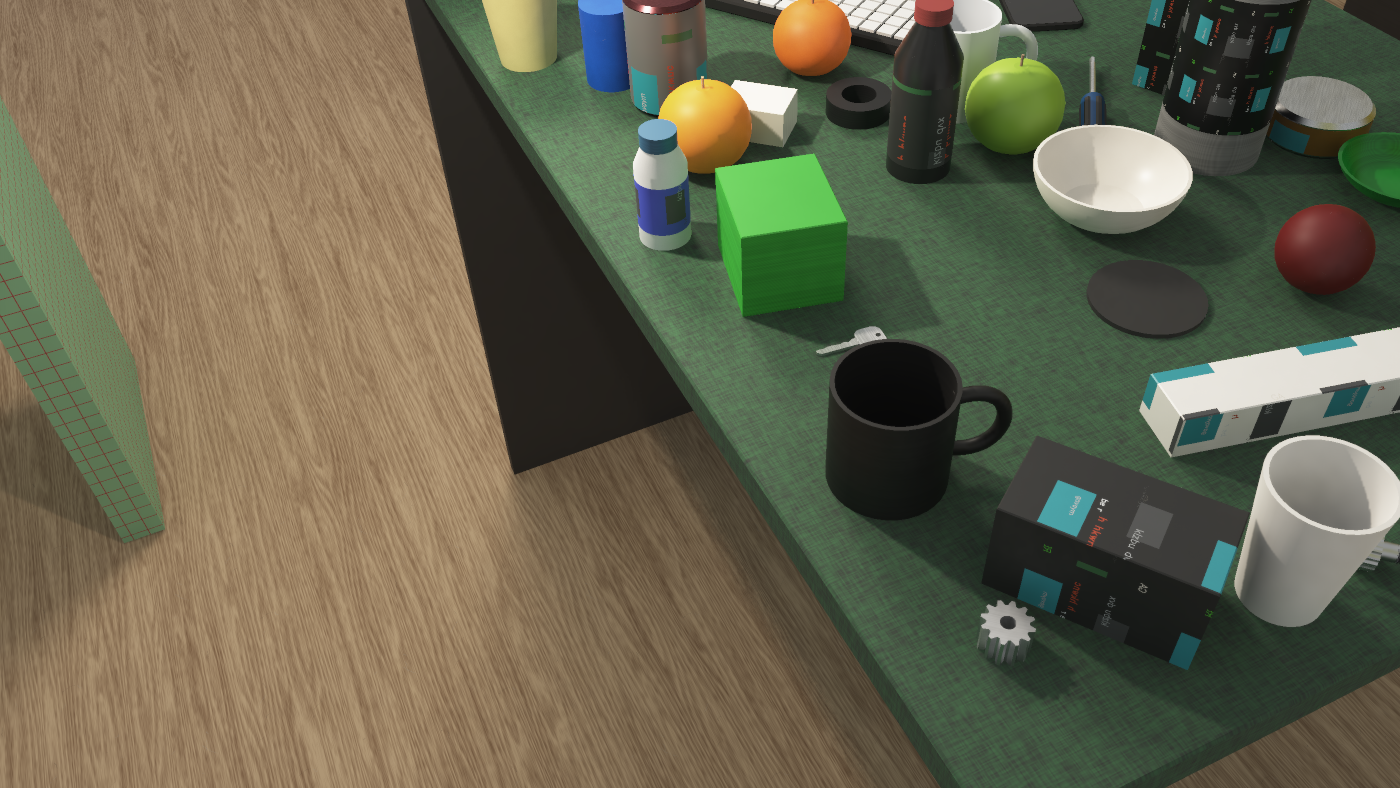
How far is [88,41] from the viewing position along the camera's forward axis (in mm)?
3170

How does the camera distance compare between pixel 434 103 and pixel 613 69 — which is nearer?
pixel 613 69

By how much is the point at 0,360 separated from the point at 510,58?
1.60 meters

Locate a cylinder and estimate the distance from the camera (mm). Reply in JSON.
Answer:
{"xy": [604, 44], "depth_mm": 1119}

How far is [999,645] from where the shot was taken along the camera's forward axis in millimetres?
677

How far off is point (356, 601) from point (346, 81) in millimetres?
1606

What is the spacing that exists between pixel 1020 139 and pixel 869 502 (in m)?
0.41

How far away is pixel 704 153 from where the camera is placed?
1007mm

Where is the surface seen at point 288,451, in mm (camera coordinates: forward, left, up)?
(2073, 712, -99)

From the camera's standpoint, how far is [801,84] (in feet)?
3.77

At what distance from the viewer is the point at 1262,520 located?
26.00 inches

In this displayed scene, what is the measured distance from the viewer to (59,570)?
1.91 meters

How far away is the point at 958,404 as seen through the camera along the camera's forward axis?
72.2cm

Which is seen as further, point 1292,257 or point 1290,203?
point 1290,203

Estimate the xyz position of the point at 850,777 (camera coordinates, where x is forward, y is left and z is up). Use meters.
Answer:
(1.602, -0.201, -0.513)

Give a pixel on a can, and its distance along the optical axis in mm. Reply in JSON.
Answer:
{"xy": [1319, 116], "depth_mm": 1012}

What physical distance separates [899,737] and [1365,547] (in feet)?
3.55

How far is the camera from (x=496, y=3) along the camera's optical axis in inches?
44.57

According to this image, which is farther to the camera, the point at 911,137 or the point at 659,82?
the point at 659,82
